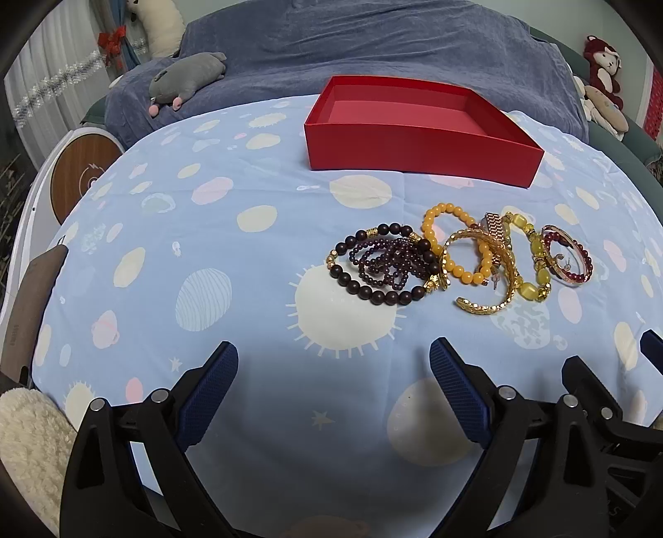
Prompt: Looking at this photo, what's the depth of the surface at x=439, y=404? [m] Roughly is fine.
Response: 0.11 m.

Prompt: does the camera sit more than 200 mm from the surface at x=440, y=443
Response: No.

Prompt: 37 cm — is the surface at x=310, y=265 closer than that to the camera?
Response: Yes.

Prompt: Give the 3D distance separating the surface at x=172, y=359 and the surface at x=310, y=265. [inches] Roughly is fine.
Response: 4 in.

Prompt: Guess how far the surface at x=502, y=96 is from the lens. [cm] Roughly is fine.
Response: 65 cm.

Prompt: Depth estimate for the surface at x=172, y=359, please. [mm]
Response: 130 mm.

